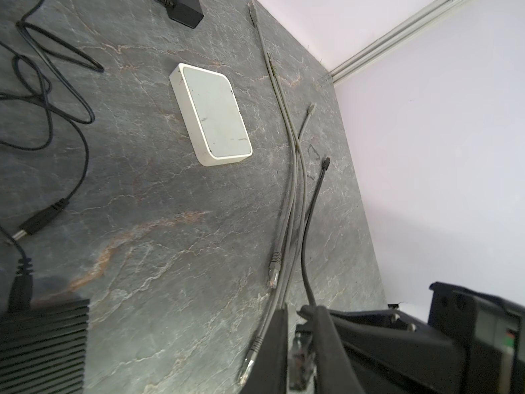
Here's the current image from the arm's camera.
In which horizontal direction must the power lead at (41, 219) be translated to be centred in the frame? right
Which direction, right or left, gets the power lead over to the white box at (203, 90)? right
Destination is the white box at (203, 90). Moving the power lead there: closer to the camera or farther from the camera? farther
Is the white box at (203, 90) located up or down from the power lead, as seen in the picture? up
